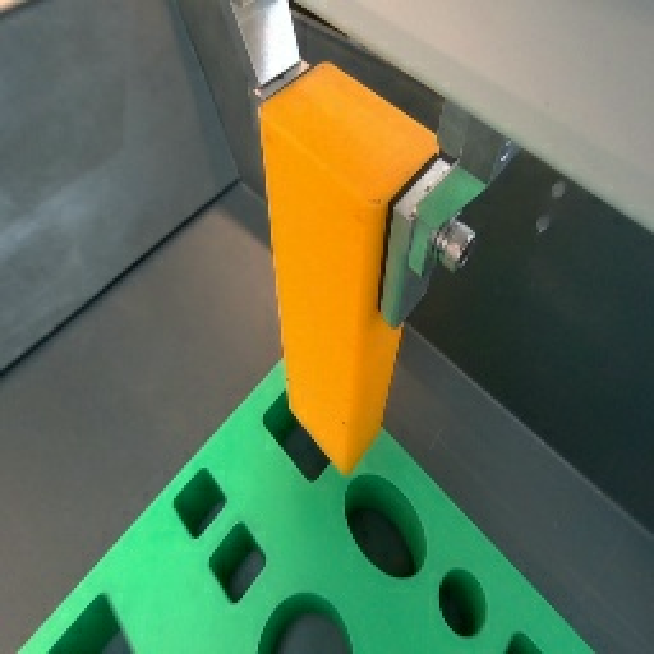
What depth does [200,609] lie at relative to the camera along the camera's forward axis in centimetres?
22.5

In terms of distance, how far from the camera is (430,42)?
75mm

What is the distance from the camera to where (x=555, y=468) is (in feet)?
0.999

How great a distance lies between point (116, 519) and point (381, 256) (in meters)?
0.278

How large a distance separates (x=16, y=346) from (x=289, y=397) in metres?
0.301

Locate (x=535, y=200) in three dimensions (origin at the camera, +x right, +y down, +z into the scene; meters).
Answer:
(0.144, -0.063, 0.264)

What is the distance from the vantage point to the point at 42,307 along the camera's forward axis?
1.240 ft

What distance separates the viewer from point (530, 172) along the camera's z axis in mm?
261

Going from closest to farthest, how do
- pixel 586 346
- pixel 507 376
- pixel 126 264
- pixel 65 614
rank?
pixel 65 614 < pixel 586 346 < pixel 507 376 < pixel 126 264

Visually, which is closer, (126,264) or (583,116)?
(583,116)

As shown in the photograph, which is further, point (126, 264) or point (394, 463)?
point (126, 264)

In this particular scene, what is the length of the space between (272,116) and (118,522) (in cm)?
27.4

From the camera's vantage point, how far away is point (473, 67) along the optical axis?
0.071 metres

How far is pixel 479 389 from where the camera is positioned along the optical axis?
338 mm

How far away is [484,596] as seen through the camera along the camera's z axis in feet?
0.733

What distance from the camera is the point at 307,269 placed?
0.476ft

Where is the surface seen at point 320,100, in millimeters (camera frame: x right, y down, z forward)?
(0, -54, 126)

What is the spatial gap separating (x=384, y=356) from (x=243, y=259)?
279mm

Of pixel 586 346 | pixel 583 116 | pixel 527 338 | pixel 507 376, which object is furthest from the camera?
pixel 507 376

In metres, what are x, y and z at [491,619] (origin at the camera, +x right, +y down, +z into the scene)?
(0.095, 0.121, 0.218)

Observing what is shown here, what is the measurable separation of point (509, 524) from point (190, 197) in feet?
1.285

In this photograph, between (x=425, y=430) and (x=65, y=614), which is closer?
(x=65, y=614)

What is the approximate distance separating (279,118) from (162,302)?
31.2cm
